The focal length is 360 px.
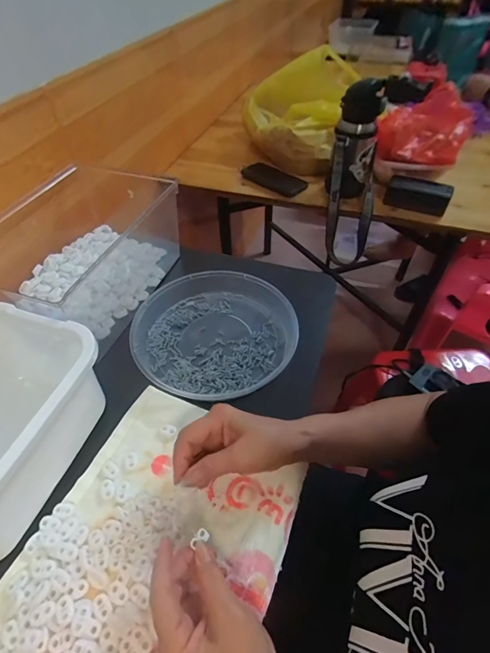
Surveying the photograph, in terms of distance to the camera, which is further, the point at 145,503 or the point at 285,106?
the point at 285,106

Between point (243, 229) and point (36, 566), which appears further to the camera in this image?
point (243, 229)

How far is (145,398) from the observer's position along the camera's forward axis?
473 millimetres

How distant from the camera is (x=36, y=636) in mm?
309

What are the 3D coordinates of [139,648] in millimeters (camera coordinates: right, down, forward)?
(-91, 279, 310)

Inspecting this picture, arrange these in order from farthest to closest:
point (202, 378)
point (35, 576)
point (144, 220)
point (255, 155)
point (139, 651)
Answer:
point (255, 155) > point (144, 220) > point (202, 378) > point (35, 576) > point (139, 651)

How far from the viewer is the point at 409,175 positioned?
81.0 centimetres

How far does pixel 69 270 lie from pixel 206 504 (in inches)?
17.03

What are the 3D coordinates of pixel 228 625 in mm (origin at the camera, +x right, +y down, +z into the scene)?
(-12, 227, 272)

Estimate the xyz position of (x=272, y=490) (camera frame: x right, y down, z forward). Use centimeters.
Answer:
(3.0, 18.1, 39.5)

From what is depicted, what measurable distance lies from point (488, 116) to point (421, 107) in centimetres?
38.7

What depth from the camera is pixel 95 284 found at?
1.919ft

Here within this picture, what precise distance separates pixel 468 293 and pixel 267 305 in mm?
1176

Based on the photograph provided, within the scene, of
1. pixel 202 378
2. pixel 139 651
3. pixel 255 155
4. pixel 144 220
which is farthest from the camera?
pixel 255 155

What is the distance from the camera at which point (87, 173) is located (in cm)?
67.6

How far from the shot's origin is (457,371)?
0.892 meters

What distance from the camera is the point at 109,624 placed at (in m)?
0.320

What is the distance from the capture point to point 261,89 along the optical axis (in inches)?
36.49

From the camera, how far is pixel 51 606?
1.067ft

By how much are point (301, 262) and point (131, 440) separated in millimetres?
1689

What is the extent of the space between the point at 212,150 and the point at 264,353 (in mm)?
843

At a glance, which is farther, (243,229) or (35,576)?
(243,229)

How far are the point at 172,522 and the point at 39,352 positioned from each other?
27.2 centimetres
